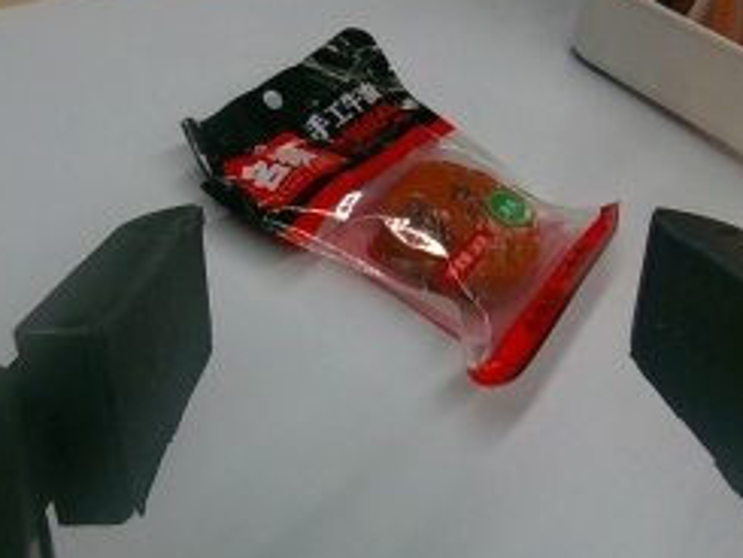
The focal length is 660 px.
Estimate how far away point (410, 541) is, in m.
0.180
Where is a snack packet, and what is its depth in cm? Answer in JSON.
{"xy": [407, 198], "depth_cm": 24.0}
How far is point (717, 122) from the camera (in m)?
0.334
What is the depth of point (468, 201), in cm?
24.4
